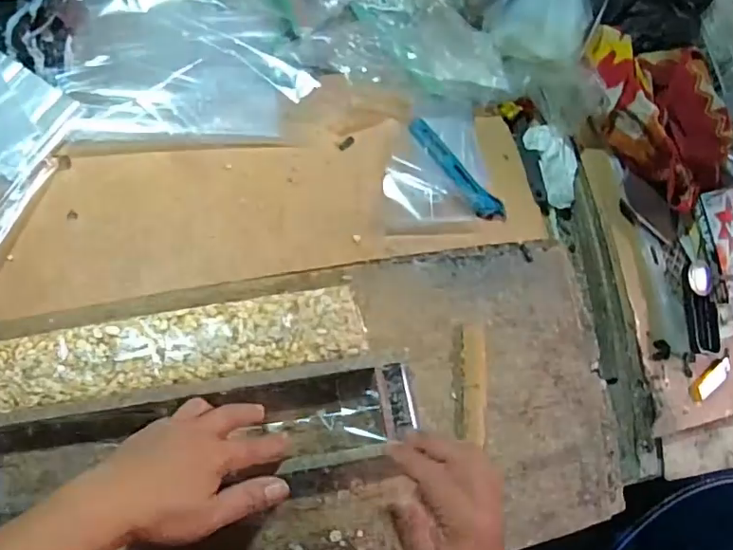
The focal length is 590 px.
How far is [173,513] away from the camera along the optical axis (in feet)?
1.130

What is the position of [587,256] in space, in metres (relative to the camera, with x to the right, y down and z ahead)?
(0.283, -0.033, 0.704)

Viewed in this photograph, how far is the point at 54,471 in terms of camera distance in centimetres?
44.7

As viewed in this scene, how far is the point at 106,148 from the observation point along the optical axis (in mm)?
561

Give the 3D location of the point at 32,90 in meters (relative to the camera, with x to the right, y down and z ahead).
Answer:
(-0.351, -0.224, 0.554)

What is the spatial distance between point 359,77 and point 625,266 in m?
0.376

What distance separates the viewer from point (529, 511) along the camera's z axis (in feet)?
1.765

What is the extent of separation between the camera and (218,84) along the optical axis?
601 mm

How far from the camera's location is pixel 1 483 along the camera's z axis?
41.9cm

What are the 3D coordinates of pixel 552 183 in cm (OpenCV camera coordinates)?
(23.8, -11.9, 70.8)

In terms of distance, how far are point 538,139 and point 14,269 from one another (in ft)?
2.035

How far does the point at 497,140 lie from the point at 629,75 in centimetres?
18.9

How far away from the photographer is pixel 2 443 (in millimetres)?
433

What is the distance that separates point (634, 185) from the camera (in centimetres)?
68.6

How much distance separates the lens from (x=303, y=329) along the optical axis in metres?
0.494
